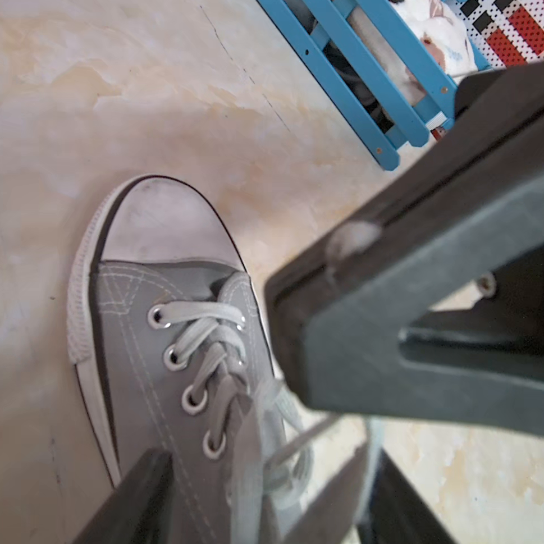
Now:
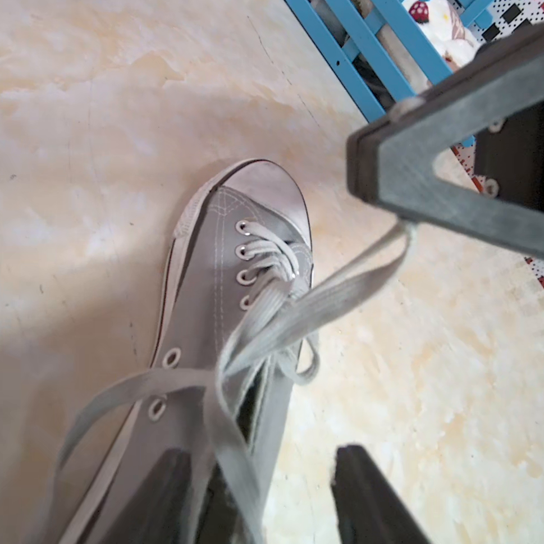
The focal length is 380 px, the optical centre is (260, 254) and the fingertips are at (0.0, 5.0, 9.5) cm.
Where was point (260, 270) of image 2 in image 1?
[208, 380]
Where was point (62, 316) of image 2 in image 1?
out of view
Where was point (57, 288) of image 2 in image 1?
out of view
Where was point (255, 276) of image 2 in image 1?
[204, 393]
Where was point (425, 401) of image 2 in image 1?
[422, 445]
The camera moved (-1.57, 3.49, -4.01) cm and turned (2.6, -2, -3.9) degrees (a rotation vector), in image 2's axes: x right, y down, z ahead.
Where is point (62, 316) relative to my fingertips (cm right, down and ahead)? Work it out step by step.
Same point in image 1: out of view, so can't triangulate
Depth by eye ≈ 16.6 cm
Right of the camera ≈ -8.7 cm
Down from the camera ≈ 2.5 cm
From the fingertips = (right, down, depth) - fingertips = (-8.7, 2.5, 16.6) - (0.0, 5.0, 9.5) = (-8.7, -2.5, 7.1) cm
Between the fingers? no
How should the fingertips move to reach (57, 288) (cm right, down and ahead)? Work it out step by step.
Same point in image 1: out of view, so can't triangulate
Depth by eye ≈ 17.0 cm
Right of the camera = (x - centre x) * depth / focal length = (57 - 260) * 17.0 / 380 = -9.1 cm
Down from the camera = (y - centre y) * depth / focal length = (288 - 254) * 17.0 / 380 = 1.5 cm
From the fingertips = (right, down, depth) - fingertips = (-9.1, 1.5, 17.0) - (0.0, 5.0, 9.5) = (-9.1, -3.5, 7.5) cm
Between the fingers? no
